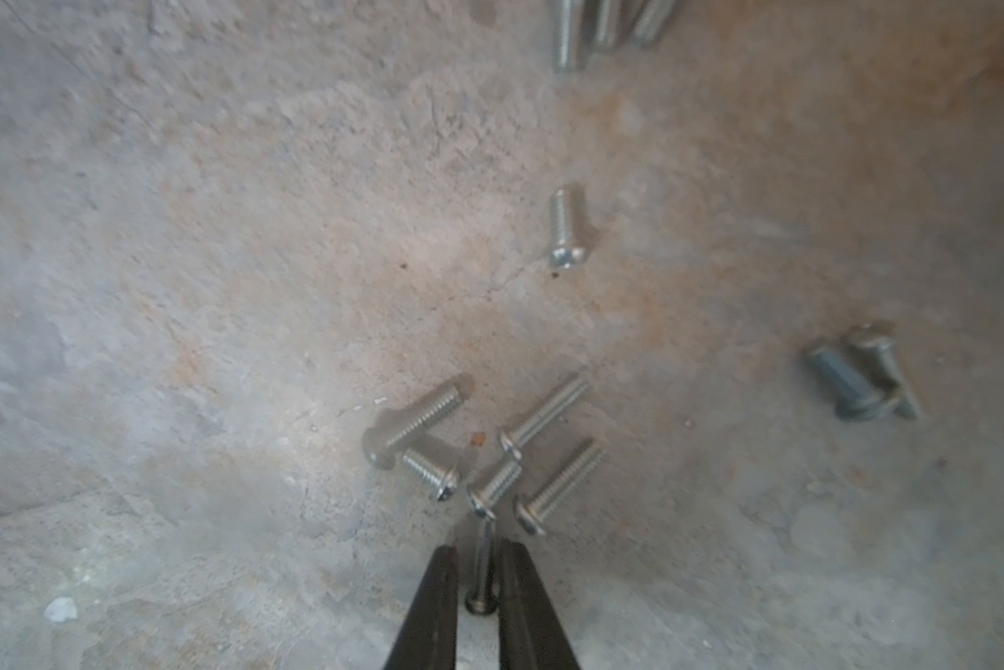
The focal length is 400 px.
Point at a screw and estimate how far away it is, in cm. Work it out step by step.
Pixel: (533, 509)
Opposite edges: (522, 526), (589, 438)
Size in pixels = √((589 - 522)² + (526 - 438)²) = 111 px
True size ≈ 2.4 cm
Depth = focal length × true size / size in pixels = 400 × 2.4 / 111 = 8.6 cm
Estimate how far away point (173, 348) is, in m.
0.094
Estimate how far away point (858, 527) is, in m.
0.092
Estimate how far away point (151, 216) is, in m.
0.090
